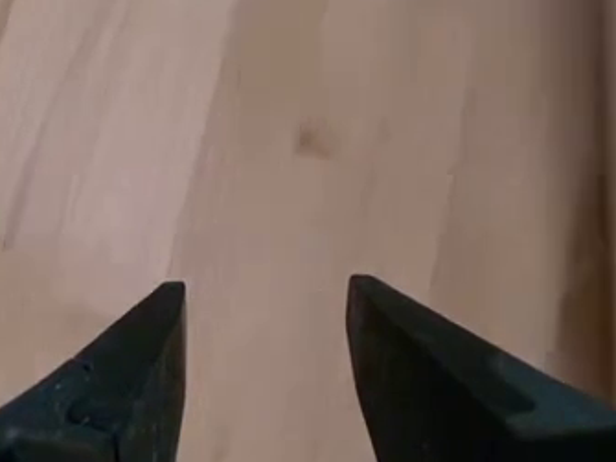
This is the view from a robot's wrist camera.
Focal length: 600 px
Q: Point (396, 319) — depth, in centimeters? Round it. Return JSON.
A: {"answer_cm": 9}
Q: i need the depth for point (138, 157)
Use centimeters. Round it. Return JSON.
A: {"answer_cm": 25}
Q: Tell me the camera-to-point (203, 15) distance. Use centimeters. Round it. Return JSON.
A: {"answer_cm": 27}
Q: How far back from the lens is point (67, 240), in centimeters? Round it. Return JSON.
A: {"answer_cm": 24}
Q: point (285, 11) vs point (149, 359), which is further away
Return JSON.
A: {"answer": "point (285, 11)"}
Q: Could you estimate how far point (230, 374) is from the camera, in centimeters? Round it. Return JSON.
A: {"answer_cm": 27}
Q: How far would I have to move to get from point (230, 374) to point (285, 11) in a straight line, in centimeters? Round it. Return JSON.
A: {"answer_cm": 18}
